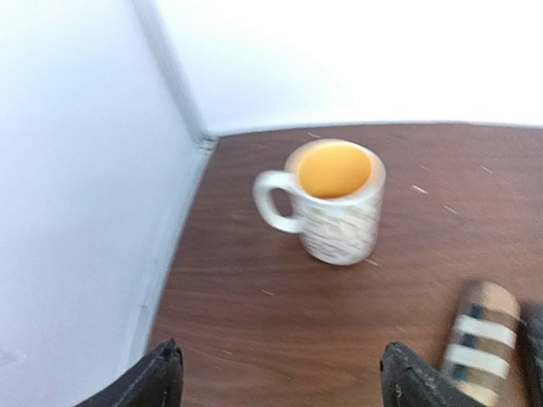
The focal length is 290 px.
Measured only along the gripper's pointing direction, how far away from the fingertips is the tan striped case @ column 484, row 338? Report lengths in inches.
Roughly 3.2 inches ahead of the tips.
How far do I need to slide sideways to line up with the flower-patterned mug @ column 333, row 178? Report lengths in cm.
Best guess: 5.7 centimetres right.
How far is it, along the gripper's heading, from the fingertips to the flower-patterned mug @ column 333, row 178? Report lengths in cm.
24.3 centimetres in the pointing direction.
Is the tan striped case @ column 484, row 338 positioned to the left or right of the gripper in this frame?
From what I can see, right.
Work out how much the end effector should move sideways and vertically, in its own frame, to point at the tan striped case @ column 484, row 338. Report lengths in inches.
Go 7.8 inches right and 4.5 inches down.
